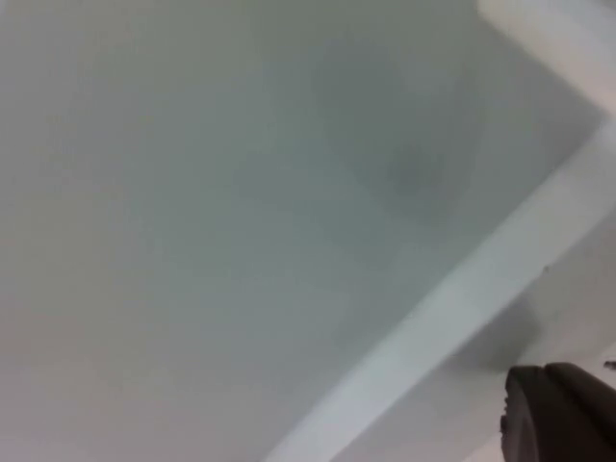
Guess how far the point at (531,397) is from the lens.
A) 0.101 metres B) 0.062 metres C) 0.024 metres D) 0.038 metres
A) 0.101 metres
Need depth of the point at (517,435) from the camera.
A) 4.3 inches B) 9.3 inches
A) 4.3 inches
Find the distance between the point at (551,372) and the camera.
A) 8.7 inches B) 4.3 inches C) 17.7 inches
B) 4.3 inches
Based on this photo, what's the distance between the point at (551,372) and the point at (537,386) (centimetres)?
0.8 centimetres.
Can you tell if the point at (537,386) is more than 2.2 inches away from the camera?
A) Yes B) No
A) Yes
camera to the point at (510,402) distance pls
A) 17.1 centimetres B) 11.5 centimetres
B) 11.5 centimetres
